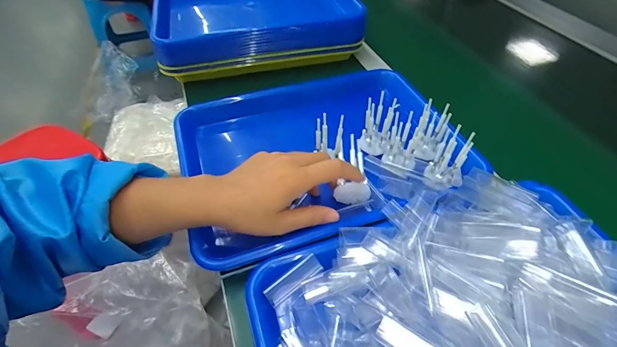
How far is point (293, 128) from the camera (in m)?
0.37
